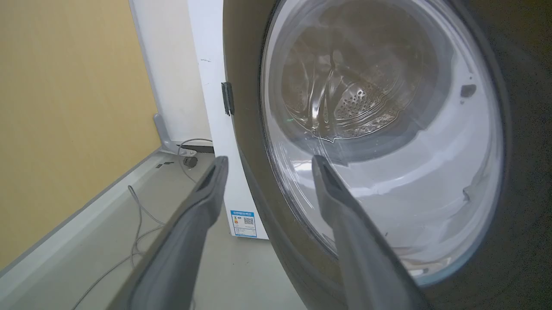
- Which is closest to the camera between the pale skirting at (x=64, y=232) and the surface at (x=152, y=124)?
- I'd say the pale skirting at (x=64, y=232).
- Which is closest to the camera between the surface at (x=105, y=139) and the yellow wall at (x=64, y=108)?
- I'd say the yellow wall at (x=64, y=108).
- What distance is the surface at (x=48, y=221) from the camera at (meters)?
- Around 0.633 meters.
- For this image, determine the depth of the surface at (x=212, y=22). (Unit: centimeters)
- About 36.2 centimeters.
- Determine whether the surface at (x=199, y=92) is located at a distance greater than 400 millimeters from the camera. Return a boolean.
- true
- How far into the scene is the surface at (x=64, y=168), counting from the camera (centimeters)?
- 66.8 centimeters, roughly.
